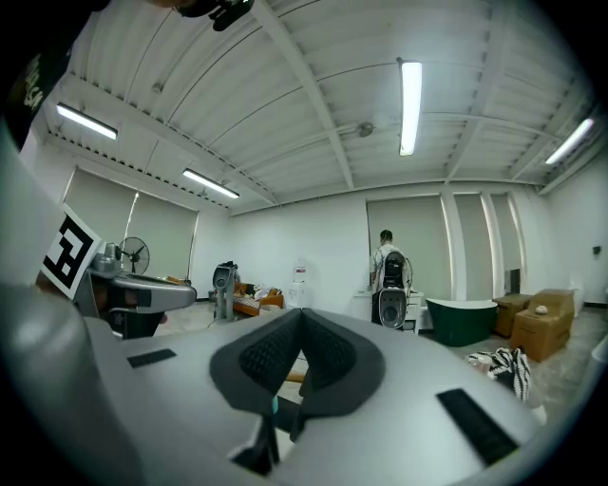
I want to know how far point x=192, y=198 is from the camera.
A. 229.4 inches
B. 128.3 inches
B
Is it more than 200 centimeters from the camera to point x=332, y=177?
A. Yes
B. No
A
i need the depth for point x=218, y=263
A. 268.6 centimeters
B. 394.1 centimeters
B
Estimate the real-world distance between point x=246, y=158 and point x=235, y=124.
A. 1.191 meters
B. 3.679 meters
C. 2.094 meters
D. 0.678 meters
D
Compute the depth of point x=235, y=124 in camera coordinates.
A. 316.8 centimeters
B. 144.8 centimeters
B
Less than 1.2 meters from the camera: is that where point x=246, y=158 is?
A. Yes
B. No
B
